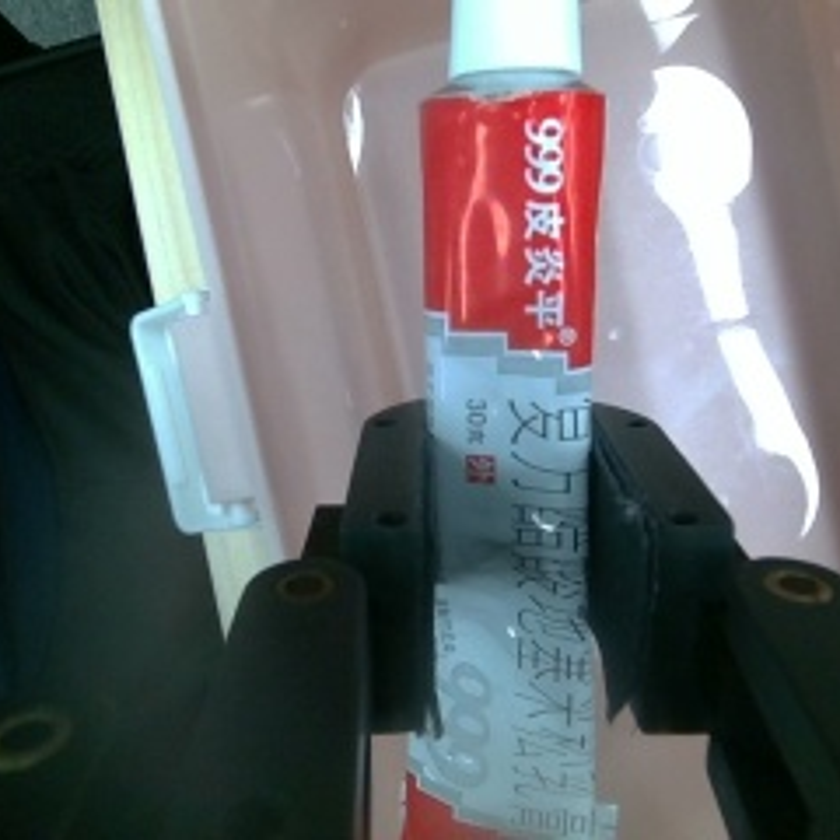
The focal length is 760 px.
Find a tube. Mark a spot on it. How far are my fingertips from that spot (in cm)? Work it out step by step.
Where the fingertips would meet: pixel (496, 463), depth ≈ 11.2 cm
Tube: pixel (502, 768), depth ≈ 9.5 cm
Forward = object depth - fingertip depth = 9.5 - 11.2 = -1.7 cm
Right of the fingertips ≈ -0.1 cm
Down from the fingertips ≈ 3.7 cm
Straight-line distance = √(forward² + right² + down²) = √((-1.7)² + (-0.1)² + 3.7²) = 4.1 cm
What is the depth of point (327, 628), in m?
0.07
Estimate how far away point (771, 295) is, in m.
0.23
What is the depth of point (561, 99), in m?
0.09
